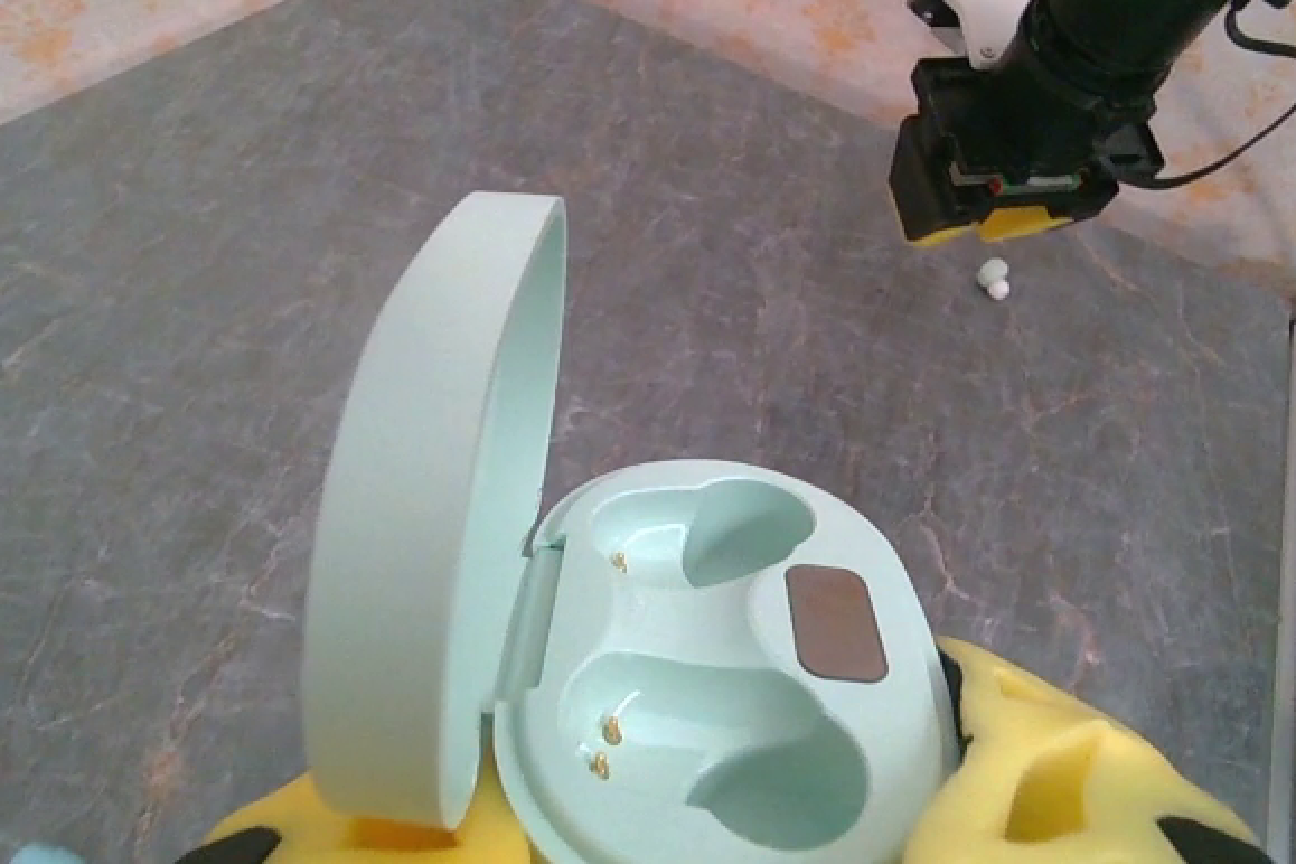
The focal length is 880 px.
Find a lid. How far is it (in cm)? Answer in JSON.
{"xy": [430, 506], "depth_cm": 5.6}
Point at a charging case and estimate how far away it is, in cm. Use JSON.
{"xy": [688, 659], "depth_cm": 7.7}
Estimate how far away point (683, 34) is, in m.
0.726
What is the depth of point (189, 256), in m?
0.445
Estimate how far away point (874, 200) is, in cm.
57.6
